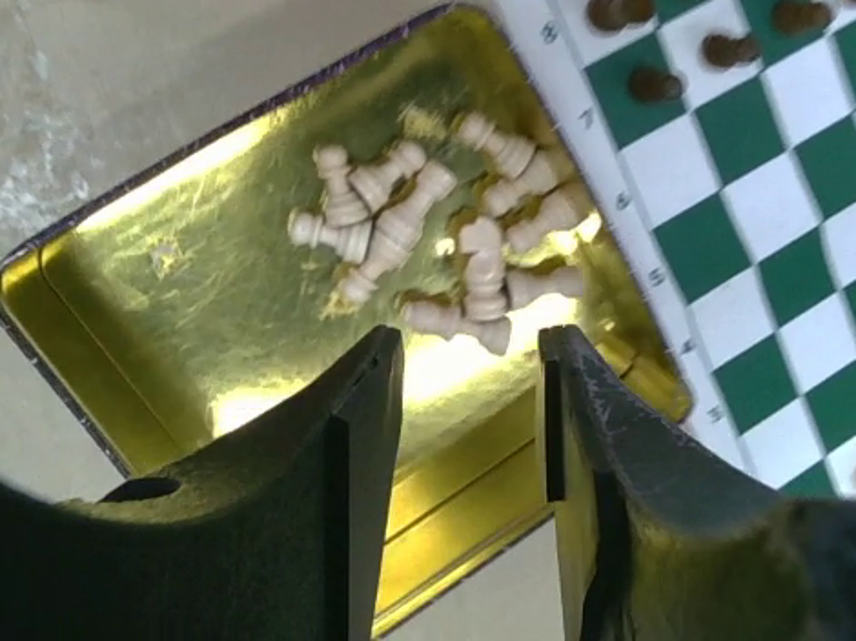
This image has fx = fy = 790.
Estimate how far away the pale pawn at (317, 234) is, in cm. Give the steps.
Physical span ~ 2.8 cm
Edge pixels: (288, 229), (366, 245)
Apparent span = sqrt((366 - 288)**2 + (245 - 229)**2) = 80 px
Distance = focal length * physical span / apparent span = 790 * 2.8 / 80 = 27.6 cm
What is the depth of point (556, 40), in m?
0.303
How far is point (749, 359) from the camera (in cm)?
35.3
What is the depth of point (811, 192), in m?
0.348
